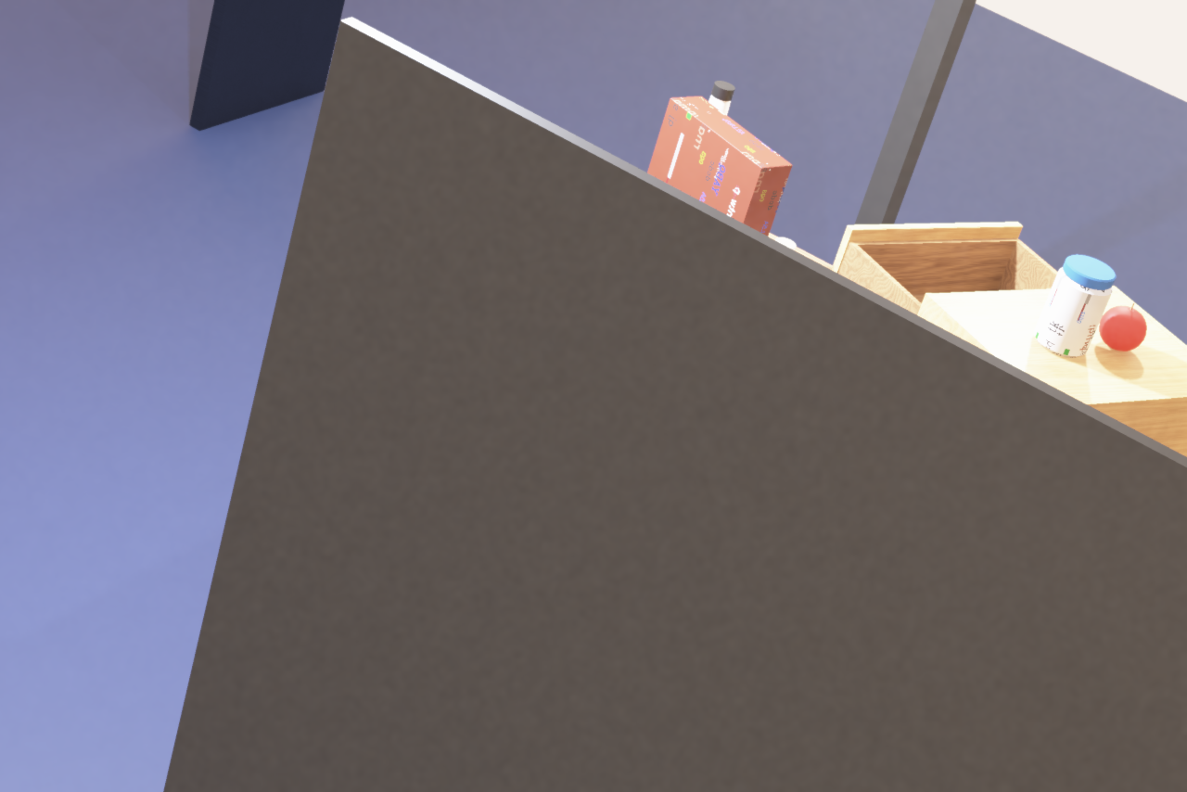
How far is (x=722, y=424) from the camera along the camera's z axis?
2532 millimetres

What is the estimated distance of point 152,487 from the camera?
4191 mm

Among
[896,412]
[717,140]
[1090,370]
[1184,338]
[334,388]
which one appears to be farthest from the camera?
[1184,338]

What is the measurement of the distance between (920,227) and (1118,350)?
0.35 meters

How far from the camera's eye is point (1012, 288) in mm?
3425

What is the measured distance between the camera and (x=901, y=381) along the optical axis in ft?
7.88

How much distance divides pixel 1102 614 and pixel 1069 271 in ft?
2.48

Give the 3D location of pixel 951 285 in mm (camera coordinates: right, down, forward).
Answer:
(504, -156, 3399)

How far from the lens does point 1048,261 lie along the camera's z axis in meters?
6.07

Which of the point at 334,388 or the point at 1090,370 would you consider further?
the point at 1090,370

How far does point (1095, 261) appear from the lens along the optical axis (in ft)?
10.00

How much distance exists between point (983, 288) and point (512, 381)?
101.5 cm

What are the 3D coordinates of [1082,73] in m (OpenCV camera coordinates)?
(1.490, -0.982, 7.359)

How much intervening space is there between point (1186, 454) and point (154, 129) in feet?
9.57

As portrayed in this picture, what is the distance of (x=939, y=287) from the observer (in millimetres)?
3389

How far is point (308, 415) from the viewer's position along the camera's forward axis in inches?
111.92

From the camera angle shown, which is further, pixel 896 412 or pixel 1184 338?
pixel 1184 338
